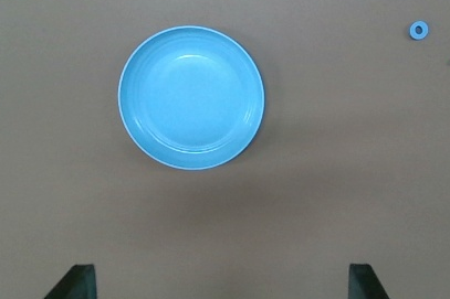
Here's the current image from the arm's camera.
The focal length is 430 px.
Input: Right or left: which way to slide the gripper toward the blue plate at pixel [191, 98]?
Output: Left.
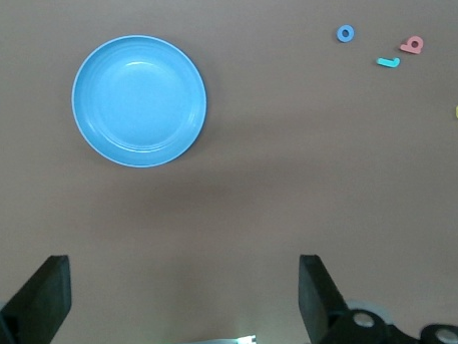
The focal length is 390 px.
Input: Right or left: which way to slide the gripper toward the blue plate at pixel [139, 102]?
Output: Left.
